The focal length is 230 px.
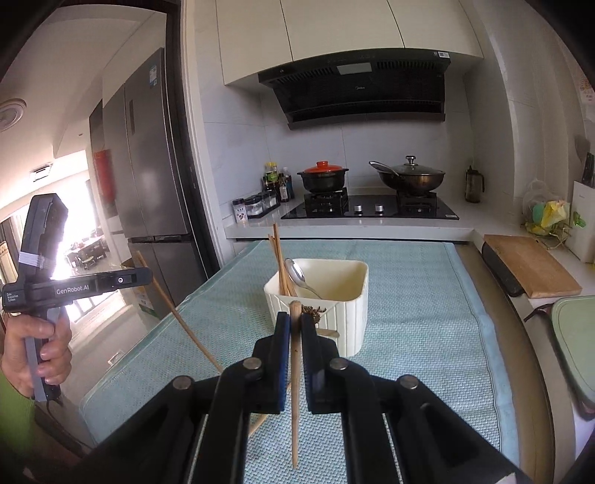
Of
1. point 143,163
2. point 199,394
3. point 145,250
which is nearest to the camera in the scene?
point 199,394

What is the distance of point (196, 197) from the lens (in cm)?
91.8

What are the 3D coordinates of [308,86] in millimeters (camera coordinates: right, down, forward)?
(75, -865, 923)

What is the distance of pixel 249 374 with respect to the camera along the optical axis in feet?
0.237

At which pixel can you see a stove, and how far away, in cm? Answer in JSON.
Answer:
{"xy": [368, 210], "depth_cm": 93.0}

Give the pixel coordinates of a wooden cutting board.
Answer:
(532,264)

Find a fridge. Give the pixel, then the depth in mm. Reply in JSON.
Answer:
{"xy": [149, 168], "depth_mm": 978}

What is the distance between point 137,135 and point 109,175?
21.64 inches

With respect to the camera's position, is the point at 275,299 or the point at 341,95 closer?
the point at 275,299

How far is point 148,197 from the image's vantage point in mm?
1072

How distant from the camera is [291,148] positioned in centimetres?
130.5

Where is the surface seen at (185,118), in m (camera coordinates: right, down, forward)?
(-0.457, -0.585, 0.757)

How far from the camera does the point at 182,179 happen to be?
0.903 m

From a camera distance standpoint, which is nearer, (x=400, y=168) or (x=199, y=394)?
(x=199, y=394)

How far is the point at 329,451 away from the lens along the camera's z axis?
21.6 cm

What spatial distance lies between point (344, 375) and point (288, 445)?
0.267 meters

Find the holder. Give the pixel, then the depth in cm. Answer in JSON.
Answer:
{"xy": [353, 320], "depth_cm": 32.7}

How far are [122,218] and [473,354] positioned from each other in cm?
192.9

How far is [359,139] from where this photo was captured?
1.145 metres

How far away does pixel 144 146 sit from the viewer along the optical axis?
0.930 metres

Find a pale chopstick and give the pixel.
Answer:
(295, 391)

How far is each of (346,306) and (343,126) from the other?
1186 mm
